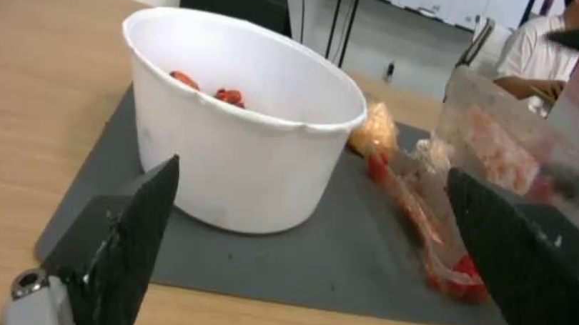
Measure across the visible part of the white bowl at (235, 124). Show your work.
Actual size ≈ 17.8 cm
Opposite edges: (133, 73), (331, 173)
Size in pixels = √((331 − 133)² + (173 − 73)²) = 222 px
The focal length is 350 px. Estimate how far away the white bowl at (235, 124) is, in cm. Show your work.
Distance from the camera = focal length × actual size / size in pixels = 350 × 17.8 / 222 = 28.1 cm
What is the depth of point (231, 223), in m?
0.30
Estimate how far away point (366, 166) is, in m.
0.48
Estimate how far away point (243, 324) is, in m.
0.24
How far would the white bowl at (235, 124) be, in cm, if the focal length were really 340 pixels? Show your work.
Distance from the camera = focal length × actual size / size in pixels = 340 × 17.8 / 222 = 27.3 cm
